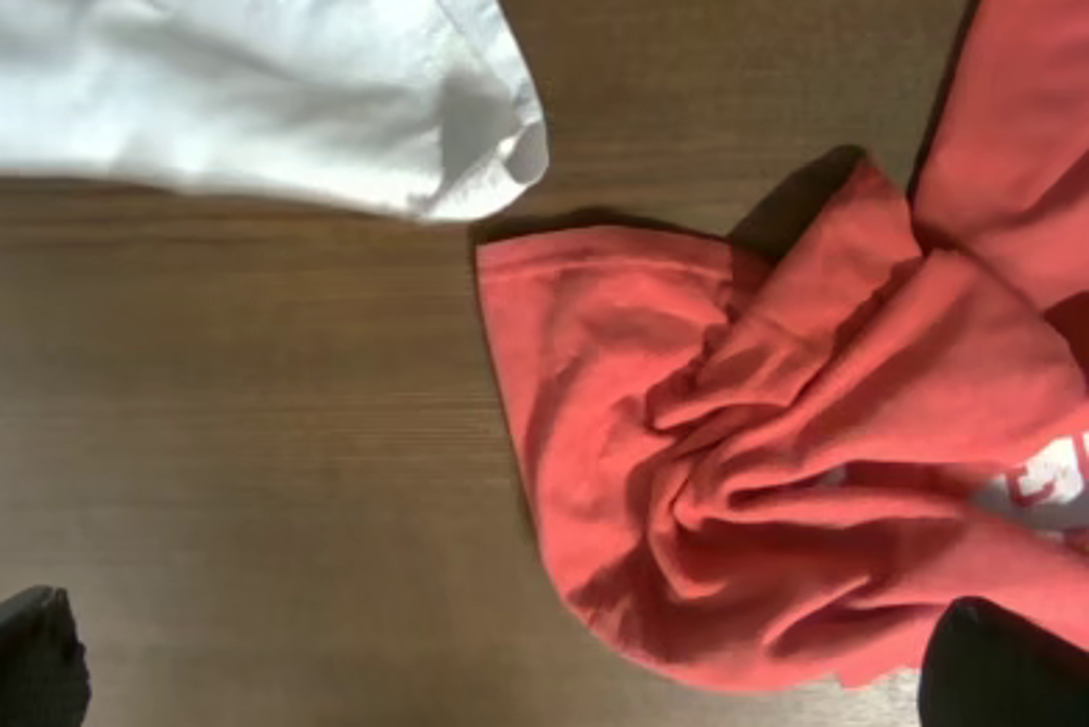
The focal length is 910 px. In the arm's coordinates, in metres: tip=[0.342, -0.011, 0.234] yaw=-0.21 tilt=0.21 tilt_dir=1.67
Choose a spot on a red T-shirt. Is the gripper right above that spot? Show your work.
Red T-shirt: pixel (1040, 405)
Spot straight below the gripper: (550, 256)
Error right in the image ≈ 0.168 m
Error up in the image ≈ -0.046 m
Image right, in the arm's axes = (cos(yaw), sin(yaw)) = (cos(-0.21), sin(-0.21)) = (0.978, -0.208)
Image up, in the arm's axes = (-sin(yaw), cos(yaw)) = (0.208, 0.978)
Move = error right × image right + error up × image up = 0.168 × (0.978, -0.208) + (-0.046) × (0.208, 0.978) = (0.155, -0.080) m
Target = tip + move = (0.342, -0.011) + (0.155, -0.080) = (0.497, -0.091) m
Length of the move = √(0.155² + (-0.080)²) = 0.174 m
Lined up (within 0.02 m)? 0.174 ≥ 0.02, so no
